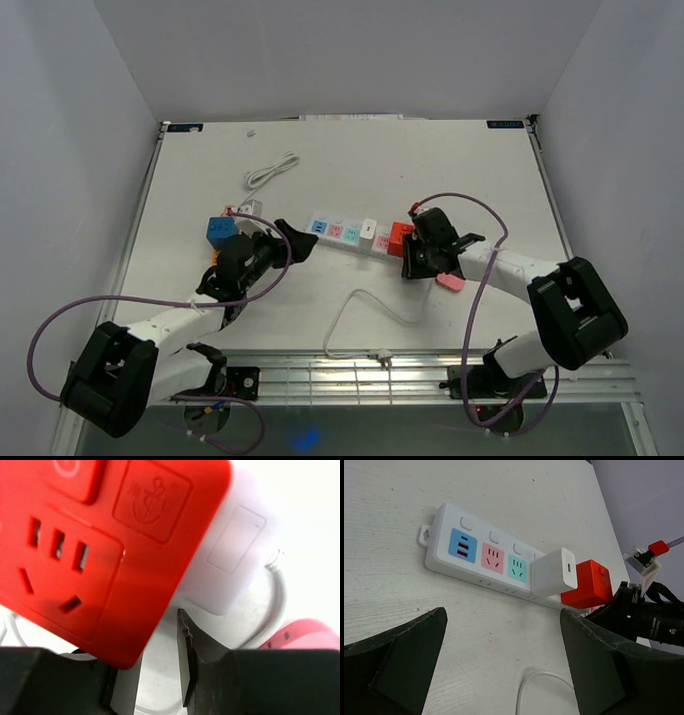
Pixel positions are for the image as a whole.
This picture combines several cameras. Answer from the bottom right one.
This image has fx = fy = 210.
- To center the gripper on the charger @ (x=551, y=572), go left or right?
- Right
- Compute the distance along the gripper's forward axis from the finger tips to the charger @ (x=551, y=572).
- Around 10.9cm
